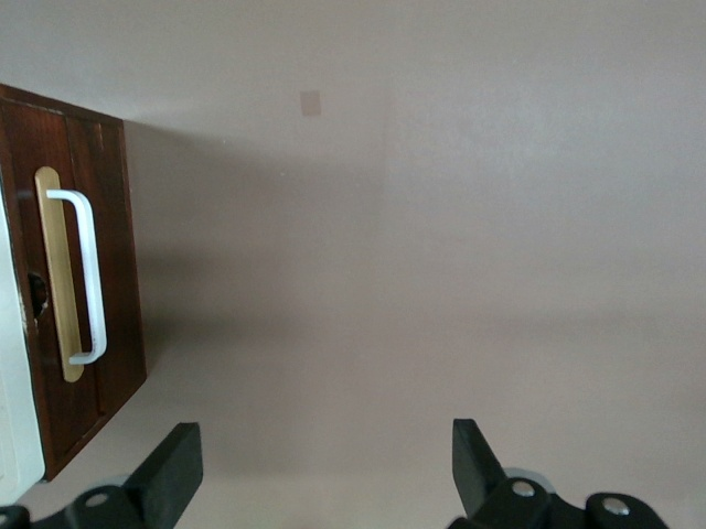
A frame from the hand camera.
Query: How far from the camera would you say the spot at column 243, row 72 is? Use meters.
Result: Maybe 0.506 meters.
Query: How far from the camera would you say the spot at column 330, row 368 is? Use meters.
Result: Maybe 0.598 meters.
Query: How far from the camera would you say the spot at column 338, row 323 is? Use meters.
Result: Maybe 0.584 meters.
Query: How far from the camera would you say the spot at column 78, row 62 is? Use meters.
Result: Maybe 0.495 meters.
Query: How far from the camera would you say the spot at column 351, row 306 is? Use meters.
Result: Maybe 0.579 meters.
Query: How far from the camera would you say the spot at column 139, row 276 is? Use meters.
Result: Maybe 0.557 meters.
